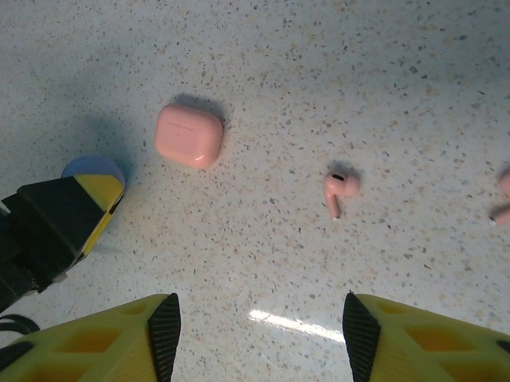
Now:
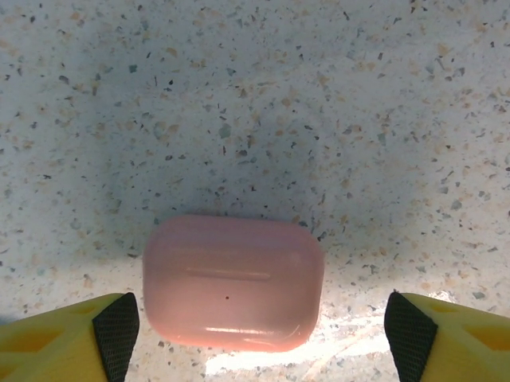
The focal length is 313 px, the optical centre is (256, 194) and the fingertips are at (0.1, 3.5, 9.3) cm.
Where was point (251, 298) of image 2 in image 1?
[185, 136]
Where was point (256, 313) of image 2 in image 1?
[185, 144]
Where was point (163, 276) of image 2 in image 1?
[161, 122]
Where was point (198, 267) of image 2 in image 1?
[171, 120]
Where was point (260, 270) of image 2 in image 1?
[189, 125]
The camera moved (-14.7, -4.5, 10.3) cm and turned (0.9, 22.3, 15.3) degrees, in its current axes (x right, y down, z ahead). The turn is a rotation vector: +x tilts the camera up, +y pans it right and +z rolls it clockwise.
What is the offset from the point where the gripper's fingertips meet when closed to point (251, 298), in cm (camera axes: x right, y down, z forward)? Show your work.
Match in image 1: (185, 136)
Lens distortion: small
Corrected for the turn = (185, 136) rotated by (-0.9, -22.3, -15.3) degrees = (22, 173)
Shift in x = 22 − 251 = -229 px
Pixels from centre = 22 − 256 = -234 px
Depth = (focal length × move right − pixels from centre × move ahead) / shift = (313 × (-14.7) − (-234) × 10.3) / (-229) = (-4601.1 − (-2410.2)) / (-229) = -2190.9 / (-229) = 9.6 cm
Right of the camera = (x − centre x) × depth / focal length = (251 − 256) × 9.6 / 313 = -0.2 cm
Down from the camera = (y − centre y) × depth / focal length = (298 − 194) × 9.6 / 313 = 3.2 cm
Offset = (right, down, depth) − fingertips = (-0.2, 3.2, 9.6) − (0.1, 3.5, 9.3) = (-0.3, -0.3, 0.3) cm
Is that point where the fingertips would close? yes
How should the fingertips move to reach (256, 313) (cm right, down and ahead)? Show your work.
Match in image 1: (185, 144)
Lens distortion: small
Corrected for the turn = (185, 144) rotated by (-0.9, -22.3, -15.3) degrees = (25, 183)
Shift in x = 25 − 256 = -231 px
Pixels from centre = 25 − 256 = -231 px
Depth = (focal length × move right − pixels from centre × move ahead) / shift = (313 × (-14.7) − (-231) × 10.3) / (-231) = (-4601.1 − (-2379.3)) / (-231) = -2221.8 / (-231) = 9.6 cm
Right of the camera = (x − centre x) × depth / focal length = (256 − 256) × 9.6 / 313 = 0.0 cm
Down from the camera = (y − centre y) × depth / focal length = (313 − 194) × 9.6 / 313 = 3.6 cm
Offset = (right, down, depth) − fingertips = (0.0, 3.6, 9.6) − (0.1, 3.5, 9.3) = (-0.1, 0.1, 0.3) cm
Is that point where the fingertips would close? yes
